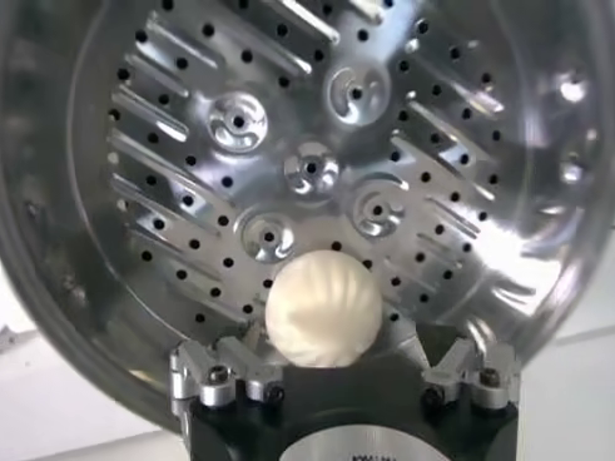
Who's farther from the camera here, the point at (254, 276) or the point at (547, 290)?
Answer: the point at (254, 276)
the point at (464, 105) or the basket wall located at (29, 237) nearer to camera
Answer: the basket wall located at (29, 237)
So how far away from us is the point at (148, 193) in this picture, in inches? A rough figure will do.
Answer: 10 inches
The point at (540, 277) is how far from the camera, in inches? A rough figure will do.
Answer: 9 inches
